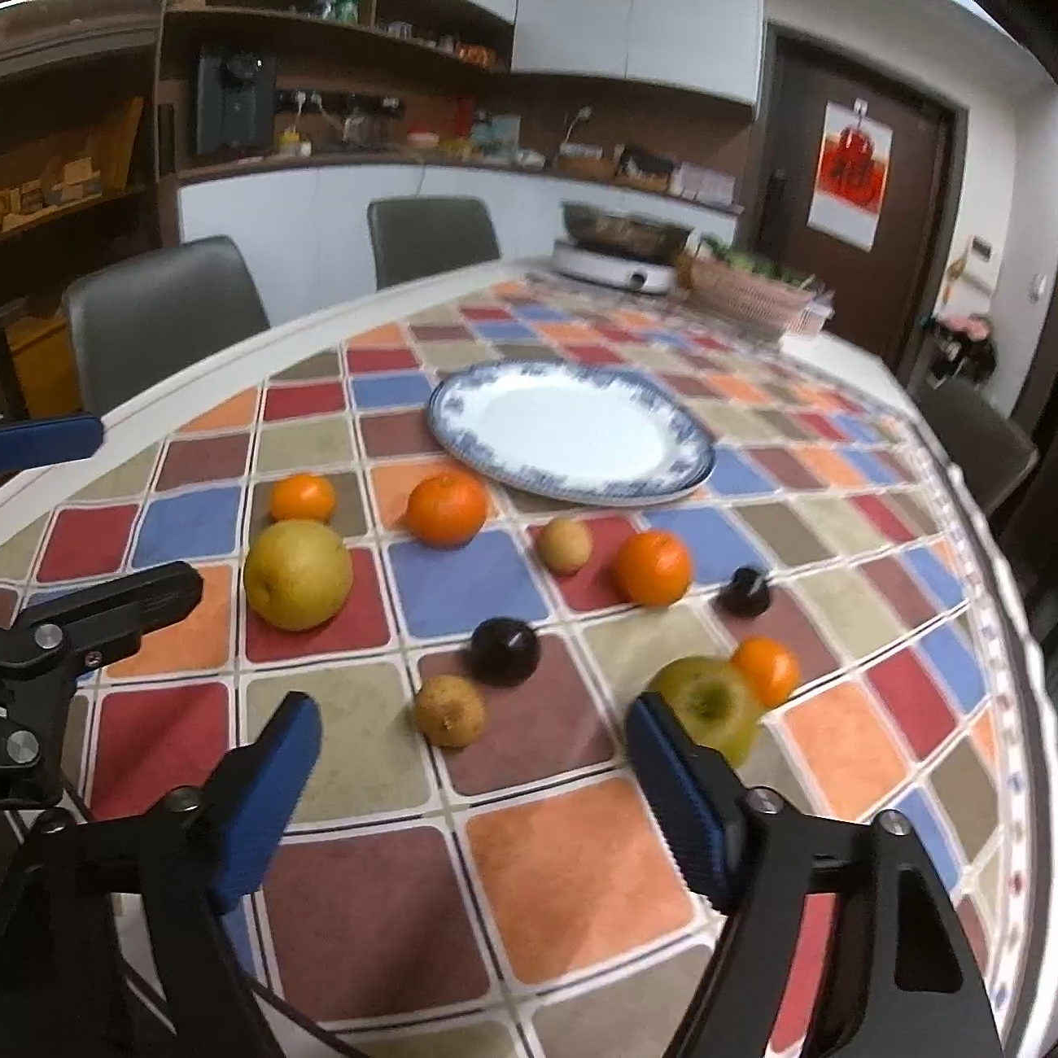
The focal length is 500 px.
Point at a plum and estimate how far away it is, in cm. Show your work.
Position in the image: (504, 649)
Edges: (463, 653), (541, 653)
Size in the image = 541 - 463 = 78 px
Actual size: about 3.2 cm
Distance from the camera = focal length * actual size / size in the image = 500 * 3.2 / 78 = 20.5 cm
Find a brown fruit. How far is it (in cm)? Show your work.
Position in the image: (450, 710)
Edges: (412, 712), (486, 712)
Size in the image = 486 - 412 = 74 px
Actual size: about 2.7 cm
Distance from the camera = focal length * actual size / size in the image = 500 * 2.7 / 74 = 18.2 cm
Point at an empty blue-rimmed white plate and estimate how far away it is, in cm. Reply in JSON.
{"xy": [572, 428], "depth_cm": 36.7}
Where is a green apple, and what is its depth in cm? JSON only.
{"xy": [708, 705], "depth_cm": 15.8}
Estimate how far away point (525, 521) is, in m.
0.286
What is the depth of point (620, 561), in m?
0.239
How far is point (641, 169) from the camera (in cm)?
154.8
